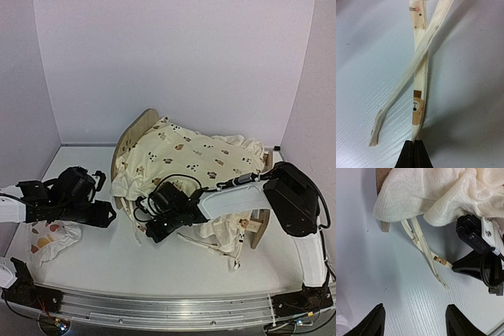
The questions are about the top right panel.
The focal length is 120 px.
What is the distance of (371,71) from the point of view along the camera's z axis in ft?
0.38

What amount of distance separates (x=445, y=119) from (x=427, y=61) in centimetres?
5.3

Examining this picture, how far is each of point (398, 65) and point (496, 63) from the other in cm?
9.3

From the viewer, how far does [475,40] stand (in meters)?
0.10

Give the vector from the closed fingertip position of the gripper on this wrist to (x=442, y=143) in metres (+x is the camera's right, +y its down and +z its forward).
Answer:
(0.024, 0.000, 0.002)

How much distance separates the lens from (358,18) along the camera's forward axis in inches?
5.24

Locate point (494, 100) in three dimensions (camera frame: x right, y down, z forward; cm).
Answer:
(6.5, 1.4, 9.2)

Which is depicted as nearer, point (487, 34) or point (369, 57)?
point (487, 34)

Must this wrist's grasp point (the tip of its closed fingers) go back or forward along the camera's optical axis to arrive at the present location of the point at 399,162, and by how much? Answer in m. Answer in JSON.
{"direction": "back", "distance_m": 0.032}

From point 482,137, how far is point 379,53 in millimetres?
128

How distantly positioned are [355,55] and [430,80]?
0.09 meters

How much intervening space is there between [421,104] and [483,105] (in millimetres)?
54

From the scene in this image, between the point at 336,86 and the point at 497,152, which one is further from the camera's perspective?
the point at 336,86

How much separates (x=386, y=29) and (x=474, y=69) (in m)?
0.10

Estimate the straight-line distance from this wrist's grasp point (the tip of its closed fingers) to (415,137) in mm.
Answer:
7

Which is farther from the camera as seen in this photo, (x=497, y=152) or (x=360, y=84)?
(x=360, y=84)

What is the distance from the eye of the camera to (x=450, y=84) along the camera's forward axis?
0.330 ft

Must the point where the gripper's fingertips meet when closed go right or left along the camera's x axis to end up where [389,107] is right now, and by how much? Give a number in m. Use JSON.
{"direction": "left", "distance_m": 0.024}

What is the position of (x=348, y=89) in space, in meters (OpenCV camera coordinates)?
(-0.081, 0.006, 0.120)

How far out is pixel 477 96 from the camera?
9.5cm

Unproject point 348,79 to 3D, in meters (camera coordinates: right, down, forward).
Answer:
(-0.082, -0.005, 0.122)

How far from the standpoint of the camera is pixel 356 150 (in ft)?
0.36

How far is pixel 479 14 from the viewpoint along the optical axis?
0.10 m

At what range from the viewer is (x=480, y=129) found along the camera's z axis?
0.09 meters

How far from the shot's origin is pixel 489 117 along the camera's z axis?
9.1cm
